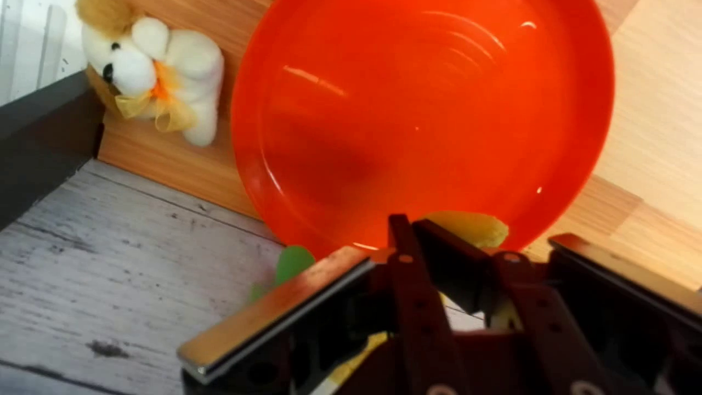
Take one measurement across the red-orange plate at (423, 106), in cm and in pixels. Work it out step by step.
True span ≈ 18.4 cm
Edge pixels: (232, 128), (607, 128)
Span in pixels = 607 − 232 = 375 px
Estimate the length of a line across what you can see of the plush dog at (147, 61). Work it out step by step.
True span ≈ 4.3 cm
Edge pixels: (126, 118), (163, 23)
Span in pixels = √((163 − 126)² + (118 − 23)²) = 102 px
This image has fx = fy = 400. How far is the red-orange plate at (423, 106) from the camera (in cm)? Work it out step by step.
Distance = focal length × true span ÷ span in pixels = 400 × 18.4 ÷ 375 = 19.6 cm
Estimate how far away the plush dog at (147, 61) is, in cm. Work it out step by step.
Distance = focal length × true span ÷ span in pixels = 400 × 4.3 ÷ 102 = 16.9 cm
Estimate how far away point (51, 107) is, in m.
0.16
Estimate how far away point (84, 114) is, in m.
0.19
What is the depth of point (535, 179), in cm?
22.5
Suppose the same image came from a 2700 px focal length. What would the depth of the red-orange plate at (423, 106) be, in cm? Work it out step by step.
Distance = focal length × true span ÷ span in pixels = 2700 × 18.4 ÷ 375 = 132.5 cm
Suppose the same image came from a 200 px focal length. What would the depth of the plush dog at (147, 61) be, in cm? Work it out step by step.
Distance = focal length × true span ÷ span in pixels = 200 × 4.3 ÷ 102 = 8.4 cm
